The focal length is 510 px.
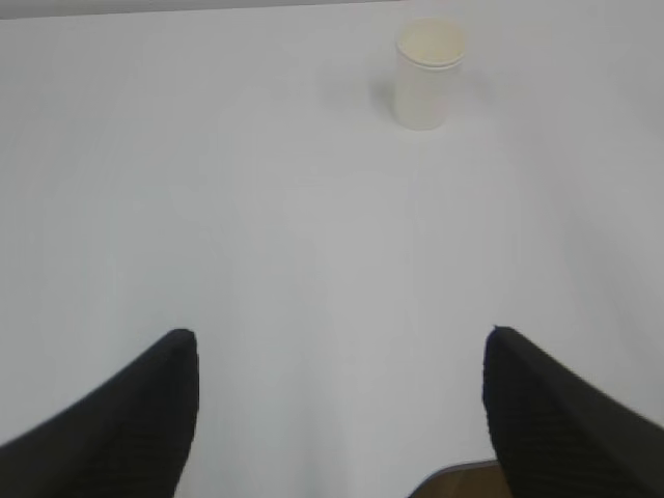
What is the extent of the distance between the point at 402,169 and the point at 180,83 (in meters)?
0.26

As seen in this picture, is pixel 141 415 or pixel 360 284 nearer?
pixel 141 415

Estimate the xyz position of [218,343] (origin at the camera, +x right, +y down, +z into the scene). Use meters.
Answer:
(-0.084, 0.083, 0.379)

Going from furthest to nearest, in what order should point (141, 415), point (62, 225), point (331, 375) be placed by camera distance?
point (62, 225) → point (331, 375) → point (141, 415)

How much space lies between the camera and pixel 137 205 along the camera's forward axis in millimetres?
456

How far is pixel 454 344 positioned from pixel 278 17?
0.46 meters

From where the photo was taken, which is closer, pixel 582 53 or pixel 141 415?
pixel 141 415

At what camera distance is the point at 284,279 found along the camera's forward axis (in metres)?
0.41

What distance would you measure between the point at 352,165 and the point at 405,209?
71 millimetres

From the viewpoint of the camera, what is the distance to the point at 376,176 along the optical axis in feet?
1.58

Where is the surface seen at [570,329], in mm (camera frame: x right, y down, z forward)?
(181, 74, 391)

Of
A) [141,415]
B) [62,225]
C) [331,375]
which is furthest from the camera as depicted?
[62,225]

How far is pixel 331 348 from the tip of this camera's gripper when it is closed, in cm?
26.4

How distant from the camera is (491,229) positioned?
44.7 centimetres

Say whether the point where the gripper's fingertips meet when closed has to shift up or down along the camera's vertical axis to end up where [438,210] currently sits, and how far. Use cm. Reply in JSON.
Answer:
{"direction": "up", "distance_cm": 5.2}

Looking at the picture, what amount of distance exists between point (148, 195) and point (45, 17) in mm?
350

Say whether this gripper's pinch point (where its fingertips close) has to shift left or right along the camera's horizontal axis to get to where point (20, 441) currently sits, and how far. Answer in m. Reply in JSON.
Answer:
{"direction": "left", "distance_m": 0.048}

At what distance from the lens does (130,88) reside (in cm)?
55.1

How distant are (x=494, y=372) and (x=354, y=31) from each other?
58.0 centimetres

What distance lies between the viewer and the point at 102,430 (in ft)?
0.26

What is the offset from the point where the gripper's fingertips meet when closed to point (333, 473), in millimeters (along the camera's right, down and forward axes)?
(-1, 122, 208)

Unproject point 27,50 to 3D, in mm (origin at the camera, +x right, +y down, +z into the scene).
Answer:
(-347, -207, 587)

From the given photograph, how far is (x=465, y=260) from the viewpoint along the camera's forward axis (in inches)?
16.82

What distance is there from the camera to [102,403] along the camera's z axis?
0.282 feet

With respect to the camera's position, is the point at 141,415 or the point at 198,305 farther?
the point at 198,305

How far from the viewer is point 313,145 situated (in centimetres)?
50.6

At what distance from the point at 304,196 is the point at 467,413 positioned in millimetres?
227
